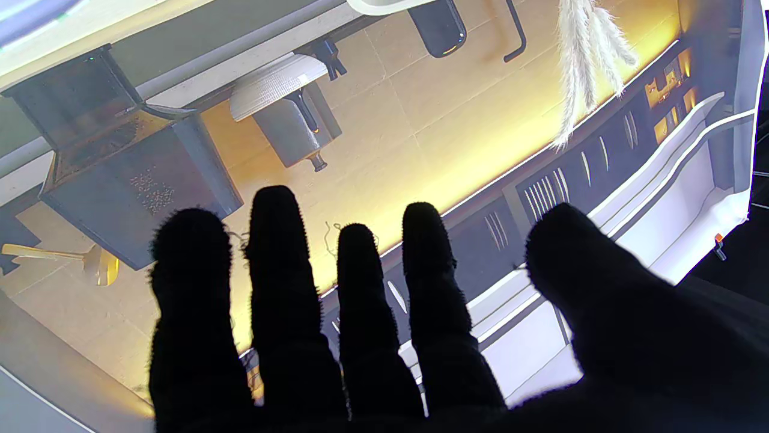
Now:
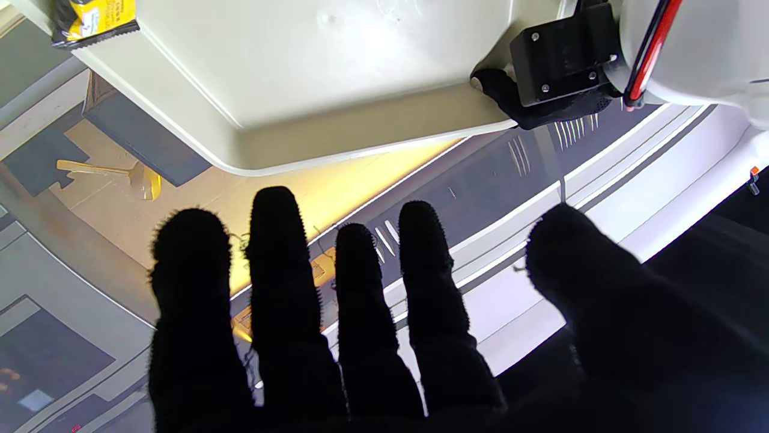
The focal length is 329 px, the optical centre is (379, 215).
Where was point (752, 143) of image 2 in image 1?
[712, 212]
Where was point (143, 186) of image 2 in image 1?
[98, 270]
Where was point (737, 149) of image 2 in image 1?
[699, 218]
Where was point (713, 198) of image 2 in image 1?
[685, 265]
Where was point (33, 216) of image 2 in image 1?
out of view
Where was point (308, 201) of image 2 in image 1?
hidden
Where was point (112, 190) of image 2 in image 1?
[62, 276]
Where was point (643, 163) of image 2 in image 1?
[616, 234]
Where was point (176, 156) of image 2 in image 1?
[139, 238]
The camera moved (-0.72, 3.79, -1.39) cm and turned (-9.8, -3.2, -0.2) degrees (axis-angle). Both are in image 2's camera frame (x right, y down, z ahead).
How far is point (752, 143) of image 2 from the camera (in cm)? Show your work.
Match in image 1: (712, 212)
Lens distortion: too large to triangulate
Depth by eye ≈ 90.3 cm
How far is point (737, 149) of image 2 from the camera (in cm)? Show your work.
Match in image 1: (699, 218)
Lens distortion: too large to triangulate
Depth by eye ≈ 88.6 cm
